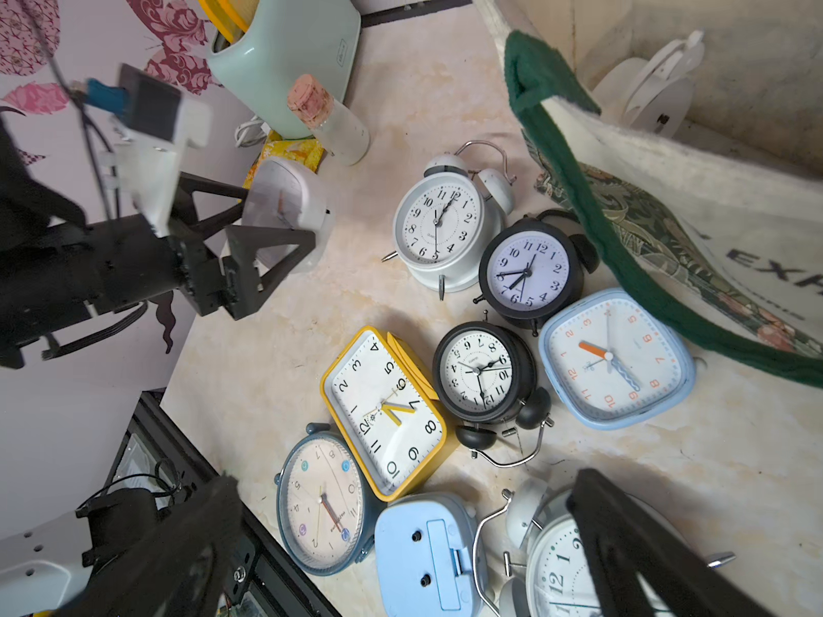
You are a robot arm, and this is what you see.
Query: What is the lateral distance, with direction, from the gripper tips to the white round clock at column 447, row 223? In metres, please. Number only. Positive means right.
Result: +0.040
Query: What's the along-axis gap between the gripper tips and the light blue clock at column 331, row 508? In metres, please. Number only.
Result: 0.167
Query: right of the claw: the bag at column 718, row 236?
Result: yes
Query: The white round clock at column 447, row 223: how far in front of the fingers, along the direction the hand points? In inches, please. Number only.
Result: 11.4
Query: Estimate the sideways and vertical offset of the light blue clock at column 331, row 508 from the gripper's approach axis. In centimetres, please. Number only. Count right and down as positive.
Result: [-8.0, +25.7]
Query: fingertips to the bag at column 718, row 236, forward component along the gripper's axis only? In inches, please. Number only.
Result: 2.8
